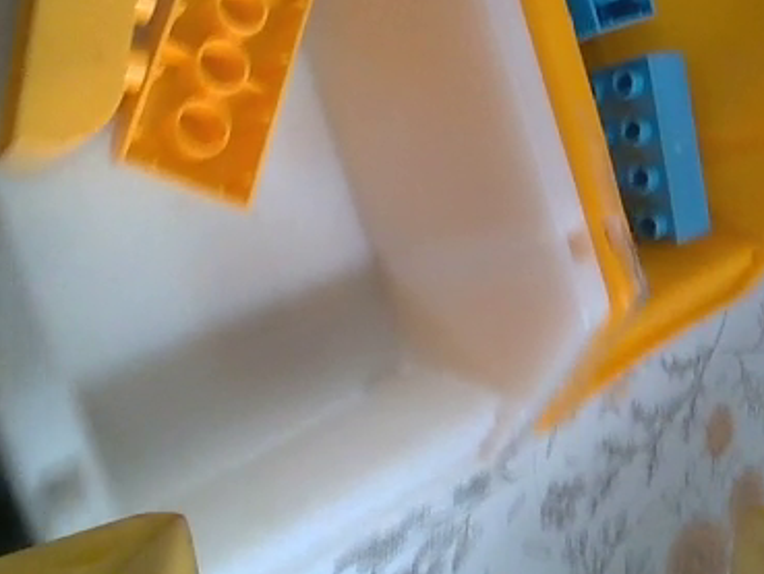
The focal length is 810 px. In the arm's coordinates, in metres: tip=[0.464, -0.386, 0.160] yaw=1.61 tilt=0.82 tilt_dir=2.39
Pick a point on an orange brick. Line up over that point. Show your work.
Orange brick: pixel (216, 63)
Spot straight below the gripper: (144, 431)
Offset right in the picture: about 0.008 m
Offset up in the picture: about 0.088 m
Picture right, in the arm's axes = (cos(yaw), sin(yaw)) = (cos(1.61), sin(1.61)) = (-0.039, 0.999)
Picture up, in the arm's axes = (-sin(yaw), cos(yaw)) = (-0.999, -0.039)
Move = offset right * picture right + offset up * picture up = 0.008 * (-0.039, 0.999) + 0.088 * (-0.999, -0.039) = (-0.088, 0.005) m
Goal = tip + move = (0.464, -0.386) + (-0.088, 0.005) = (0.376, -0.381) m
Length of the move = sqrt((-0.088)^2 + 0.005^2) = 0.088 m
Lined up before moving (within 0.02 m)? 0.088 >= 0.02, so no
